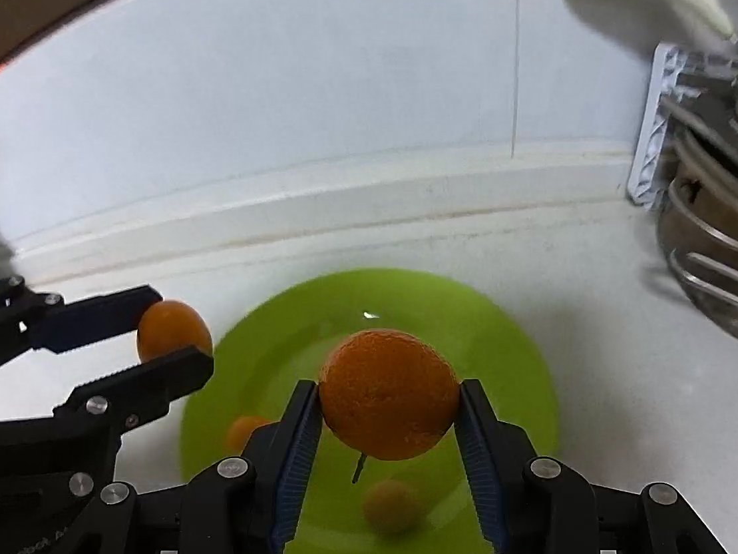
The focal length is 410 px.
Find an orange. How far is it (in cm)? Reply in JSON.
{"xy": [387, 391], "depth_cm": 10.4}
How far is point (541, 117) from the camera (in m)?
0.321
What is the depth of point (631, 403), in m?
0.220
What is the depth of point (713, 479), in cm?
17.0
